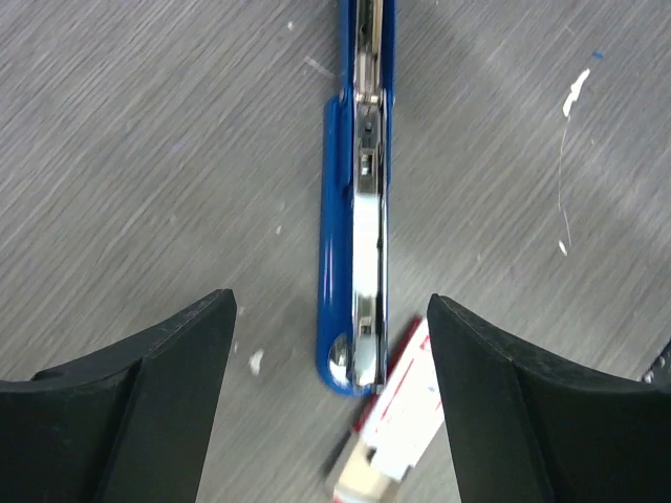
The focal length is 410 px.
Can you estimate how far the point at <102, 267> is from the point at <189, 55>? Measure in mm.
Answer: about 111 mm
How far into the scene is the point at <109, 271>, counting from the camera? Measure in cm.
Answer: about 19.4 cm
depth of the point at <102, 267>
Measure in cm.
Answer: about 19.4 cm
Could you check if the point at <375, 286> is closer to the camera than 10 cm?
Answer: no
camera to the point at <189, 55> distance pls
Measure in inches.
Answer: about 7.8 in
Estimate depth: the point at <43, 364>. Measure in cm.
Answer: about 19.0 cm
